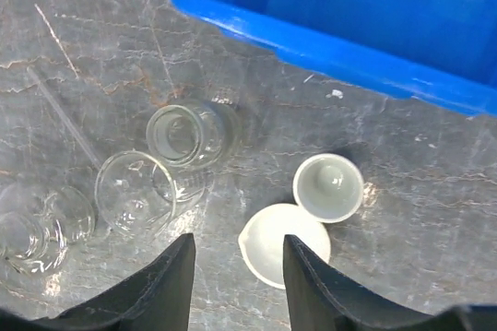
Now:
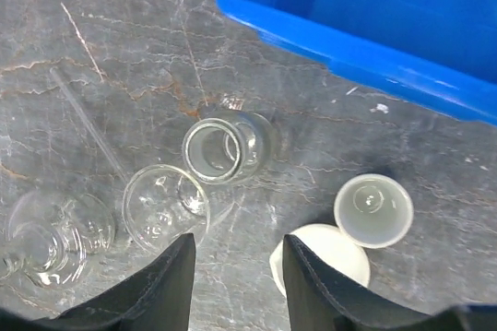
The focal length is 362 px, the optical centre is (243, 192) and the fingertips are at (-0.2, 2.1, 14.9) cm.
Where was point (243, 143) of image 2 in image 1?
[202, 127]
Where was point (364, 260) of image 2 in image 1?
[326, 236]
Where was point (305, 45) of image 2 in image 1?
[257, 36]
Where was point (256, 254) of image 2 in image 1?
[228, 237]
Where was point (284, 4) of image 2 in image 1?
[241, 0]
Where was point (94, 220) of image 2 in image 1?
[75, 211]
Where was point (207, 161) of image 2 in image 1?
[172, 147]
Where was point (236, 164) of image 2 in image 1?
[197, 147]
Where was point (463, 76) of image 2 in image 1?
[405, 62]
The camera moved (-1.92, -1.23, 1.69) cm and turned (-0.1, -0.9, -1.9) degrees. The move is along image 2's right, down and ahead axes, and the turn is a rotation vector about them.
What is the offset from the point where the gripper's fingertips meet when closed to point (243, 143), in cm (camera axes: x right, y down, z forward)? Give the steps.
Match in image 1: (202, 127)
Lens distortion: small
Without the rotation = (202, 127) rotated by (0.1, 0.9, 1.9) degrees = (210, 125)
Shift in x = 210 - 243 = -33 px
Pixels from centre = 210 - 243 = -33 px
Depth = (focal length × move right - pixels from centre × move ahead) / shift = (362 × (-1.92) - (-33) × 1.69) / (-33) = (-695.04 - (-55.77)) / (-33) = -639.27 / (-33) = 19.4 cm
Right of the camera = (x - centre x) × depth / focal length = (243 - 243) × 19.4 / 362 = 0.0 cm
Down from the camera = (y - centre y) × depth / focal length = (143 - 192) × 19.4 / 362 = -2.6 cm
Offset = (right, down, depth) - fingertips = (0.0, -2.6, 19.4) - (-0.2, 2.1, 14.9) = (0.2, -4.7, 4.5) cm
Between the fingers? no
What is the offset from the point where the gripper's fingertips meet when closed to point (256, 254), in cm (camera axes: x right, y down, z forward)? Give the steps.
Match in image 1: (228, 237)
Lens distortion: small
Without the rotation = (228, 237) rotated by (0.1, 0.9, 1.9) degrees = (232, 236)
Shift in x = 232 - 256 = -24 px
Pixels from centre = 232 - 243 = -11 px
Depth = (focal length × move right - pixels from centre × move ahead) / shift = (362 × (-1.92) - (-11) × 1.69) / (-24) = (-695.04 - (-18.59)) / (-24) = -676.45 / (-24) = 28.2 cm
Right of the camera = (x - centre x) × depth / focal length = (256 - 243) × 28.2 / 362 = 1.0 cm
Down from the camera = (y - centre y) × depth / focal length = (254 - 192) × 28.2 / 362 = 4.8 cm
Offset = (right, down, depth) - fingertips = (1.0, 4.8, 28.2) - (-0.2, 2.1, 14.9) = (1.2, 2.7, 13.3) cm
Between the fingers? no
